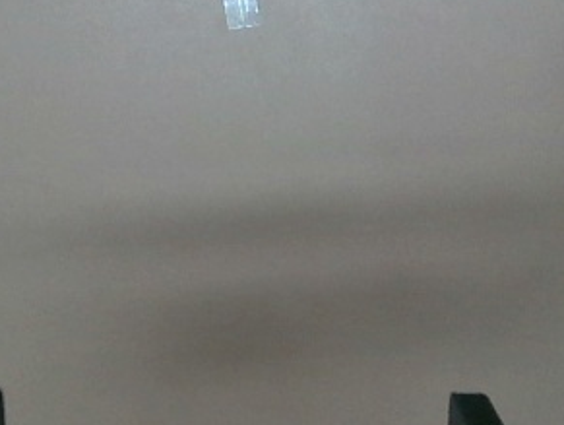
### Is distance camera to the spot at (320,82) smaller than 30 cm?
No.

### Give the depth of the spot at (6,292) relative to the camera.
58.2 cm.

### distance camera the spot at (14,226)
57.2 cm.

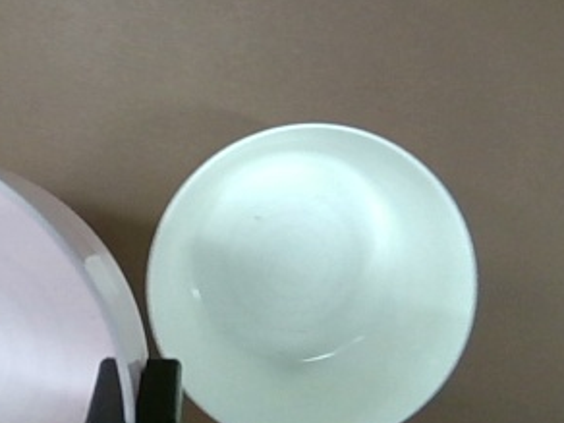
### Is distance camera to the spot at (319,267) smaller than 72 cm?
Yes.

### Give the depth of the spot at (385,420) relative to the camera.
29.4 cm.

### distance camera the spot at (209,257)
30.5 cm.

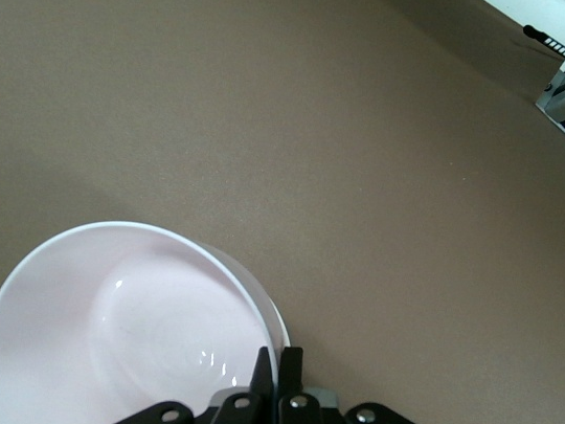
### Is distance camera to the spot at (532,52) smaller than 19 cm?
No.

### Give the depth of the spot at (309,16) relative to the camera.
28.4 cm.

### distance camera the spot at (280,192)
26.6 cm.

